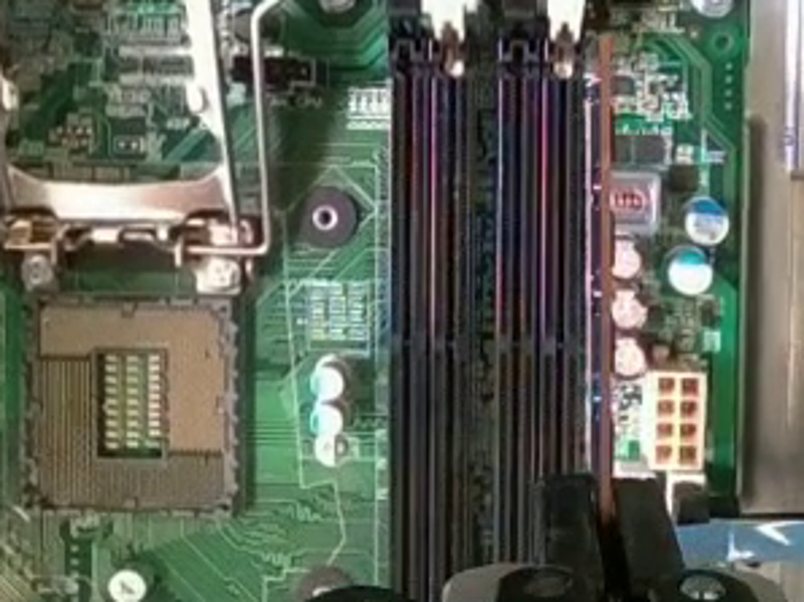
**would the open processor socket be more than 0.69 inches across
(yes/no)**
Yes.

**Camera-to-open processor socket range? Report lengths in inches.**
8.1

